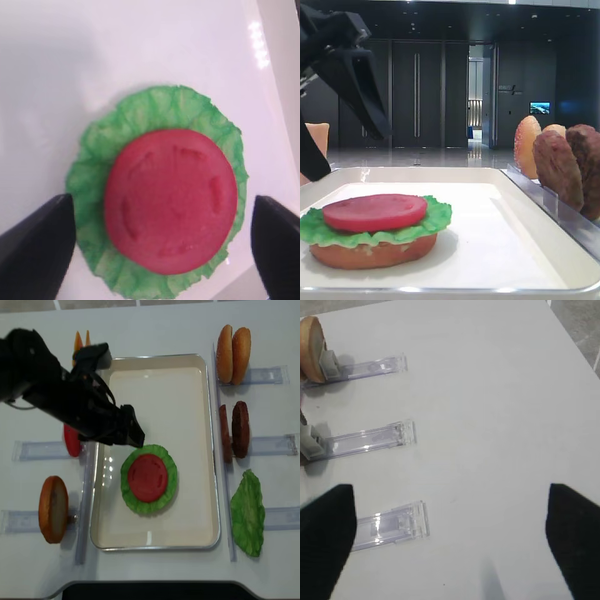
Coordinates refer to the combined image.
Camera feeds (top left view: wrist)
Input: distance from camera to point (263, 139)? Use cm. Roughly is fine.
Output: The camera sees point (263, 139) at a depth of 23 centimeters.
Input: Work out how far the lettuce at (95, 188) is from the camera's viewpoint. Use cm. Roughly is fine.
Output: Looking through the camera, the lettuce at (95, 188) is about 16 centimeters away.
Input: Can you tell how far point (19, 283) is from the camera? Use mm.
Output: Relative to the camera, point (19, 283) sits at a depth of 80 millimeters.
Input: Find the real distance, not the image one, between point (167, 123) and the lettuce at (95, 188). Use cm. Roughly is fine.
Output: The vector from point (167, 123) to the lettuce at (95, 188) has a length of 5 centimeters.
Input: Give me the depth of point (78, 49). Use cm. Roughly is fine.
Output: The z-distance from the camera to point (78, 49) is 16 centimeters.
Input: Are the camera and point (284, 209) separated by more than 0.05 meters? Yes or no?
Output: yes
